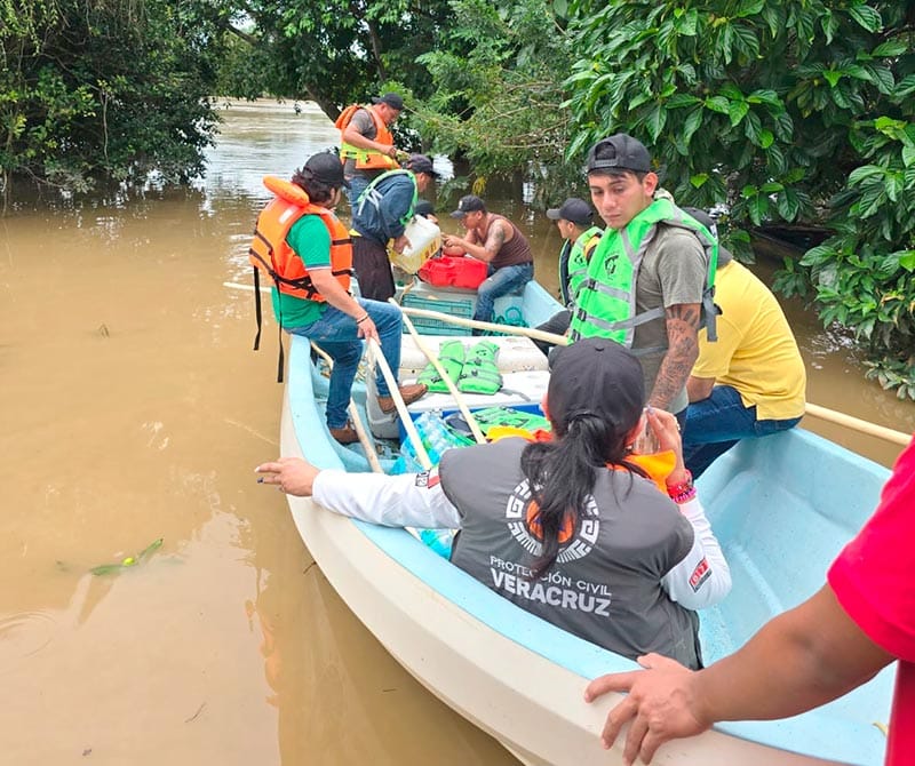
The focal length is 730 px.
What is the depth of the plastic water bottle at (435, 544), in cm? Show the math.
Edge pixels: (417, 533), (454, 533)
Actual size: about 12.9 cm
Apparent size = 454 - 417 = 37 px
Distance = focal length * actual size / apparent size = 730 * 12.9 / 37 = 254.5 cm
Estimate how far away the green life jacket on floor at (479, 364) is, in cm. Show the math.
Edge pixels: (480, 340), (480, 394)
Actual size: about 29.6 cm
Apparent size = 394 - 340 = 54 px
Distance = focal length * actual size / apparent size = 730 * 29.6 / 54 = 400.1 cm
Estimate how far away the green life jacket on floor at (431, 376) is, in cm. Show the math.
Edge pixels: (463, 342), (429, 391)
Actual size: about 32.8 cm
Apparent size = sqrt((463 - 429)^2 + (391 - 342)^2) = 60 px
Distance = focal length * actual size / apparent size = 730 * 32.8 / 60 = 399.1 cm
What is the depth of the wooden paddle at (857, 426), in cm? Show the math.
Edge pixels: (804, 408), (909, 442)
Actual size: about 41.4 cm
Apparent size = sqrt((909 - 804)^2 + (442 - 408)^2) = 110 px
Distance = focal length * actual size / apparent size = 730 * 41.4 / 110 = 274.7 cm
